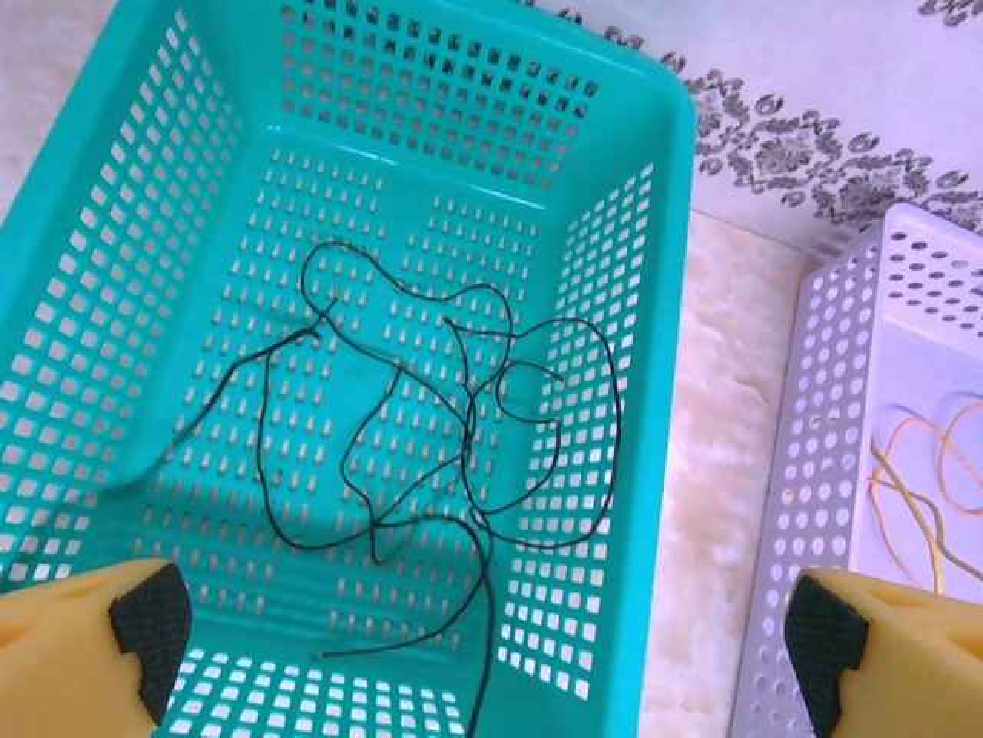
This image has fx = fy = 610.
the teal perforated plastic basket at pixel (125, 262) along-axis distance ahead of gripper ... 7.5in
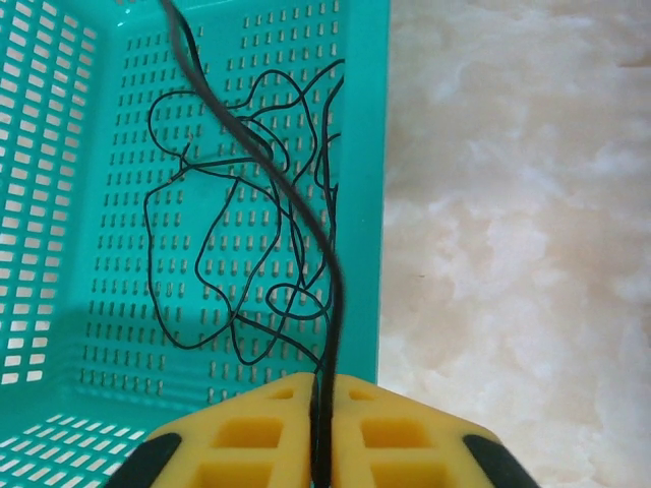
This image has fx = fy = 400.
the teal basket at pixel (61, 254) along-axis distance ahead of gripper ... 6.7in
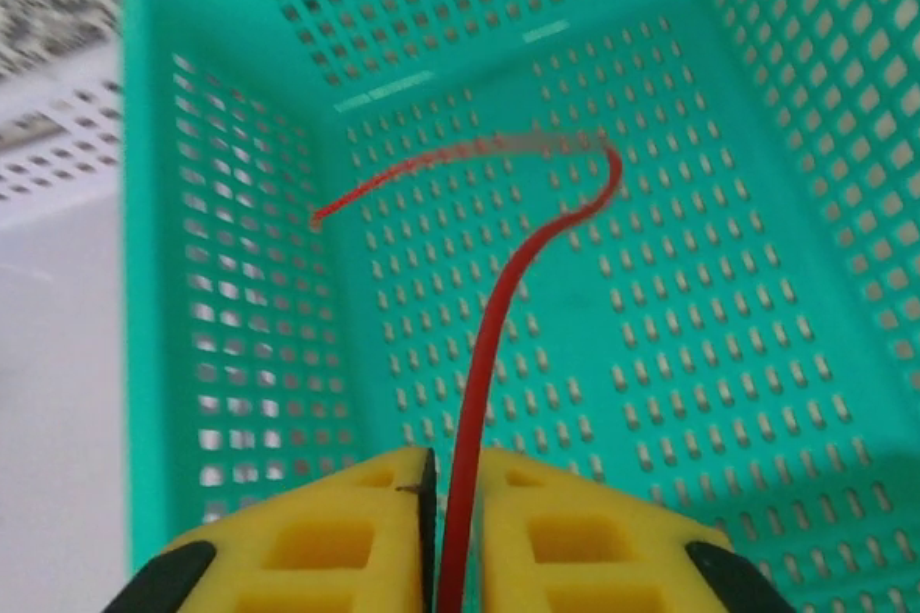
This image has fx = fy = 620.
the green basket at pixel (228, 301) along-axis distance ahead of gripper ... 4.6in
